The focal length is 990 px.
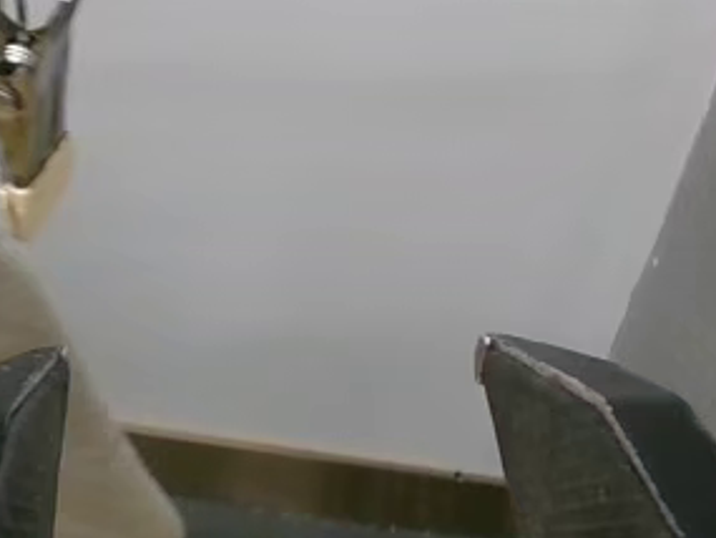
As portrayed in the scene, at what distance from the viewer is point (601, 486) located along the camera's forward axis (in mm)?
82

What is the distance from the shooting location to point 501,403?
0.108 metres

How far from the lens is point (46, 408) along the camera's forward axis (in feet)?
0.288

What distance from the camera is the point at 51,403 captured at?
9.1 cm

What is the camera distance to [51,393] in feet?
0.299

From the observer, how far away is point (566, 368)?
0.314 feet

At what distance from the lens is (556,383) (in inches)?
3.66

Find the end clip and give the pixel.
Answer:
(13, 71)

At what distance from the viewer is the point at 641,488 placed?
0.248ft

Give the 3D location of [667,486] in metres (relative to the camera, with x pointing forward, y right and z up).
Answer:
(0.075, 0.022, -0.016)

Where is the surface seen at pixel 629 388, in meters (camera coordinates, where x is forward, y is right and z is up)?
(0.089, 0.023, -0.010)

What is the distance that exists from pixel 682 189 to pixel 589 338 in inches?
6.99
